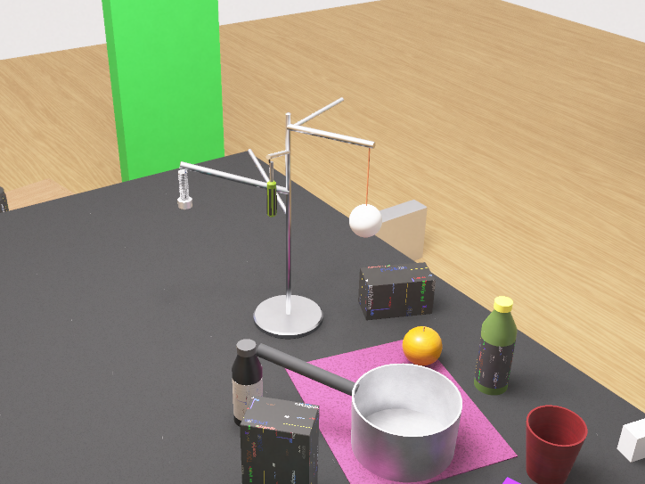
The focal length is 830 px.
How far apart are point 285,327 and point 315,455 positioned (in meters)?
0.41

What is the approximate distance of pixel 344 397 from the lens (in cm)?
140.9

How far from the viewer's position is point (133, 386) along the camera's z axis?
142.8 centimetres

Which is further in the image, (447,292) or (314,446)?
(447,292)

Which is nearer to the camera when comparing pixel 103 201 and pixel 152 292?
pixel 152 292

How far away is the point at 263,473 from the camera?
3.816 feet

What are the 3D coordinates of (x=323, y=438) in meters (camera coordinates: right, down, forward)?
(0.002, 0.316, 1.325)

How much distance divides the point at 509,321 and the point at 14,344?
89.0 centimetres

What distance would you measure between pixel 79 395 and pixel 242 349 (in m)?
0.33

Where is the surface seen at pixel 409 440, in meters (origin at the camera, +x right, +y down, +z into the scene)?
(0.126, 0.289, 1.199)

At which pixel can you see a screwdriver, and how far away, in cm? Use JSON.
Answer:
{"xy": [271, 193], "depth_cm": 131.5}

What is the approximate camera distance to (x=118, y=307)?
1635 millimetres

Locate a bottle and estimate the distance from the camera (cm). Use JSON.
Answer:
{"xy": [245, 378], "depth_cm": 129.1}

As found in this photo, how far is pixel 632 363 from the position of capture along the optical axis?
264.3 cm

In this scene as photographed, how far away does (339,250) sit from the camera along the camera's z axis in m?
1.84

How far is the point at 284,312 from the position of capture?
5.269 ft

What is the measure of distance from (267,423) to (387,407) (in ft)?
1.02

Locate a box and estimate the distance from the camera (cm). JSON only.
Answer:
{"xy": [395, 291], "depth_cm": 159.0}

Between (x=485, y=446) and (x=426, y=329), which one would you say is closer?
(x=485, y=446)

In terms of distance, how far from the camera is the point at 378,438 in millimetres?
1217
